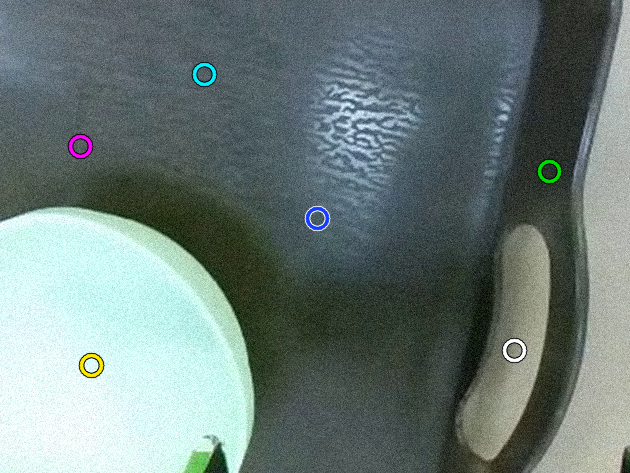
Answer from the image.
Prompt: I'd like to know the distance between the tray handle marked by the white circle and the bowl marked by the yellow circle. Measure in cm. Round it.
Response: 14

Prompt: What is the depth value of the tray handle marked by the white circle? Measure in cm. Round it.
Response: 24

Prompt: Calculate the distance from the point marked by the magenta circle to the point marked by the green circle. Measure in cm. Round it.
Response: 16

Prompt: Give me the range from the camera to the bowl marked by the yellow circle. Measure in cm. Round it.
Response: 22

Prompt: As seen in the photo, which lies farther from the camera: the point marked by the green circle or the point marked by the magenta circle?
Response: point marked by the magenta circle

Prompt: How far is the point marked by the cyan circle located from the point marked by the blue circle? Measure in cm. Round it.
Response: 6

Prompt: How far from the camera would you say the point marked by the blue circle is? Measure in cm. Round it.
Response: 24

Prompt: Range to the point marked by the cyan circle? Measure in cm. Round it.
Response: 23

